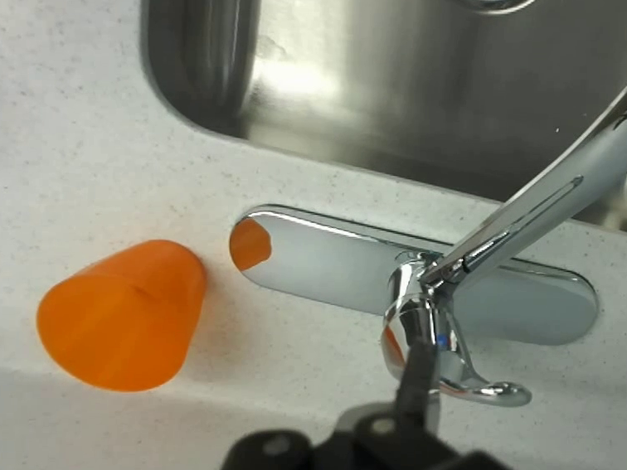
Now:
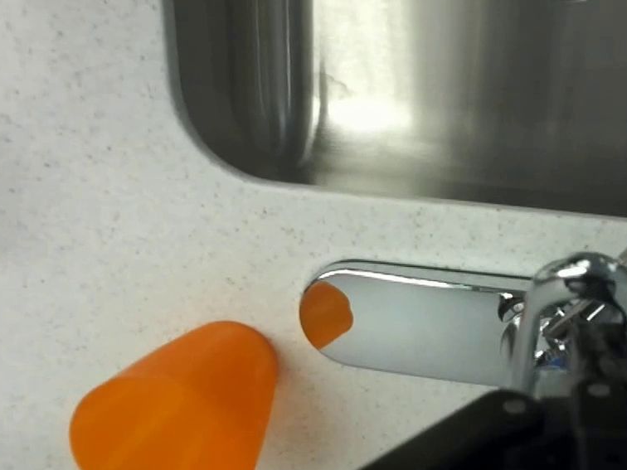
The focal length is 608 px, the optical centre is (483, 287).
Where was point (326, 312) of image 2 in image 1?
[250, 243]
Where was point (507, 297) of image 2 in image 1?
[396, 250]
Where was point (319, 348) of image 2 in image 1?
[242, 271]
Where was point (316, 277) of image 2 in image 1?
[246, 214]
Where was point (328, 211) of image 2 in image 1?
[262, 164]
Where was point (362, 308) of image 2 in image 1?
[280, 244]
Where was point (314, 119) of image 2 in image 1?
[254, 75]
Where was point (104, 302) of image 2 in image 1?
[60, 212]
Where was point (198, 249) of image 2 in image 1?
[148, 180]
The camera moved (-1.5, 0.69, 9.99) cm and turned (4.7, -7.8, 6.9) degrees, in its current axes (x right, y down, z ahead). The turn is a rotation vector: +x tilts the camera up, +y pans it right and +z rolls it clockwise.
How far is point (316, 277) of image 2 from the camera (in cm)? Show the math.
Match in image 1: (246, 214)
Lens distortion: small
With the camera's turn undone = (246, 214) rotated by (-4.7, 7.8, -6.9) degrees = (334, 289)
Parallax in x = 334 - 316 = 18 px
Pixels from centre = 334 - 483 = -149 px
Depth = (focal length * move right - pixels from centre * move ahead) / parallax = (608 * (-1.5) - (-149) * 9.99) / 18 = (-912 - (-1488.51)) / 18 = 576.51 / 18 = 32.0 cm
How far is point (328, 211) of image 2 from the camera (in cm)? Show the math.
Match in image 1: (262, 164)
Lens distortion: small
With the camera's turn undone = (262, 164) rotated by (-4.7, 7.8, -6.9) degrees = (344, 240)
Parallax in y = 240 - 211 = 29 px
Pixels from centre = 240 - 287 = -47 px
Depth = (focal length * move down - pixels from centre * move ahead) / parallax = (608 * 0.69 - (-47) * 9.99) / 29 = (419.52 - (-469.53)) / 29 = 889.05 / 29 = 30.7 cm
